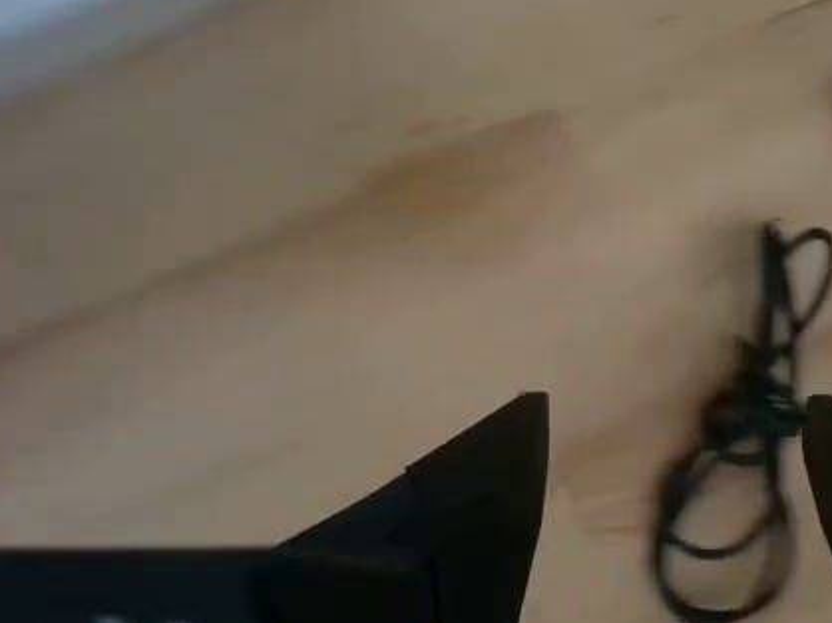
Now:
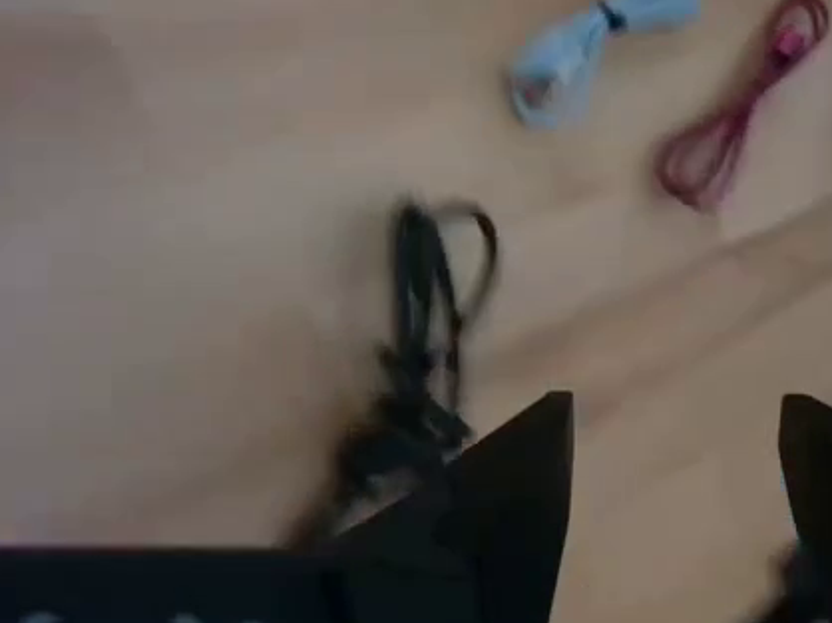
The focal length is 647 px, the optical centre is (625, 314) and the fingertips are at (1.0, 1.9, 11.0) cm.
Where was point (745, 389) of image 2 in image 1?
out of view
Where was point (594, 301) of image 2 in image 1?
out of view
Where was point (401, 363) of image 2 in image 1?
[756, 354]
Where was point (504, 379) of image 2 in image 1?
[830, 353]
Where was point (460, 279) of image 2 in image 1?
[801, 290]
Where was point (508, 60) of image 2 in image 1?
out of view
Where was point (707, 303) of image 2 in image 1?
out of view
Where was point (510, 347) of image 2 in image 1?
out of view
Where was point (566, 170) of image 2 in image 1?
out of view
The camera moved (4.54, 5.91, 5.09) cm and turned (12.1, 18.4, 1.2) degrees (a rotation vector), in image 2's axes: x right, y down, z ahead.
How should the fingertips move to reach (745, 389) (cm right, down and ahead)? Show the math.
Match in image 1: out of view, so can't triangulate
Depth by eye: about 34.7 cm
Right of the camera = (x - centre x) * depth / focal length = (745 - 625) * 34.7 / 647 = 6.4 cm
Down from the camera = (y - centre y) * depth / focal length = (389 - 314) * 34.7 / 647 = 4.0 cm
Offset = (right, down, depth) - fingertips = (6.4, 4.0, 34.7) - (1.0, 1.9, 11.0) = (5.4, 2.1, 23.7) cm
Between the fingers? no
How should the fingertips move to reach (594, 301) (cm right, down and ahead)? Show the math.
Match in image 1: out of view, so can't triangulate
Depth by eye: about 28.6 cm
Right of the camera = (x - centre x) * depth / focal length = (594 - 625) * 28.6 / 647 = -1.4 cm
Down from the camera = (y - centre y) * depth / focal length = (301 - 314) * 28.6 / 647 = -0.6 cm
Offset = (right, down, depth) - fingertips = (-1.4, -0.6, 28.6) - (1.0, 1.9, 11.0) = (-2.4, -2.5, 17.6) cm
Between the fingers? no
